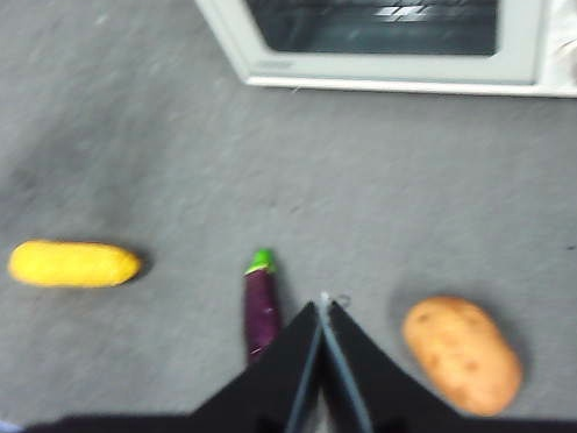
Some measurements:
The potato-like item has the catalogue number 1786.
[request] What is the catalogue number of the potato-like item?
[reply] Its catalogue number is 1786.
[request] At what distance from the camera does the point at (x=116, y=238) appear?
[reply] I'd estimate 557mm.
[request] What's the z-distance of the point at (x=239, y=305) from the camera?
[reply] It's about 485mm away.
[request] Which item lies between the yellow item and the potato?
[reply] The purple eggplant
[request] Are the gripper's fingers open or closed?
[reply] Closed
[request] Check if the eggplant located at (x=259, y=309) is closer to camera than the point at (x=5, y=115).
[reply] Yes.
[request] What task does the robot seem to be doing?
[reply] It seems to be getting ready to pick up one of the toy vegetables.
